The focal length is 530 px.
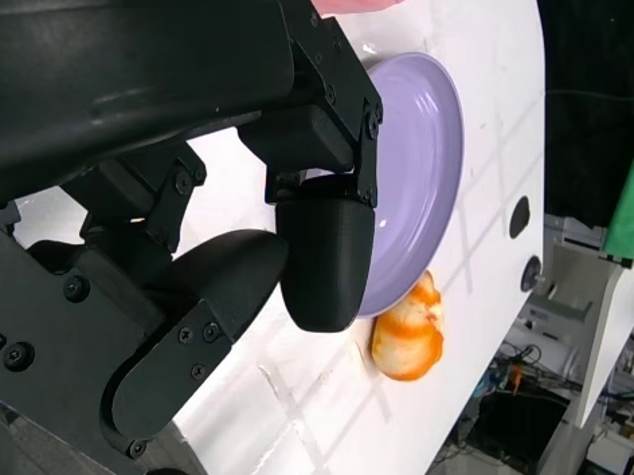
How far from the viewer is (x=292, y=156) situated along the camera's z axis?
0.128 meters

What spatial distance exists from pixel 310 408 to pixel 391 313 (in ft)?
0.355

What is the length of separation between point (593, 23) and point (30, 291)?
93.0 centimetres

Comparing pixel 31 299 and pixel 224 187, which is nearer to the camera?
pixel 31 299

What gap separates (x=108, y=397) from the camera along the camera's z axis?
8.1 centimetres

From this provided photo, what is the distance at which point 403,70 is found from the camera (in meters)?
0.390

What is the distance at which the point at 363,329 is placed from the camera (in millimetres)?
476

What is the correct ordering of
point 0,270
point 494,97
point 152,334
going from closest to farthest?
point 0,270, point 152,334, point 494,97

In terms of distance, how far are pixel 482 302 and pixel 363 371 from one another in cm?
27.3

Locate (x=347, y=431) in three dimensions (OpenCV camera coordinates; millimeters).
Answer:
(29, 186, 511)

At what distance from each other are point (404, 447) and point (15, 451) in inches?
16.55

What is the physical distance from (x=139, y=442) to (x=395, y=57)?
333mm

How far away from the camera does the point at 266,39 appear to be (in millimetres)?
87

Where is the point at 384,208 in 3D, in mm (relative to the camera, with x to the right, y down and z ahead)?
(55, -24, 438)

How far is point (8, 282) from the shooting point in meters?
0.069

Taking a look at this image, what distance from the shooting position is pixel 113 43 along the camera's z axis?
0.064 meters

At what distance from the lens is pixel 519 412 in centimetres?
285.2

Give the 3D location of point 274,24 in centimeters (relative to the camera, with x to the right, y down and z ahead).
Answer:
(-0.7, -3.6, 8.9)

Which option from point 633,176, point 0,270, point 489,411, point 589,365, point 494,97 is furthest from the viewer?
point 489,411

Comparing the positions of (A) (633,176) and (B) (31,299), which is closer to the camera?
(B) (31,299)

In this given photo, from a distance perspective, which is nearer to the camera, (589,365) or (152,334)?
(152,334)

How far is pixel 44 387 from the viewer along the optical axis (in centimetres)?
7.3

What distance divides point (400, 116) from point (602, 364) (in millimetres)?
1271
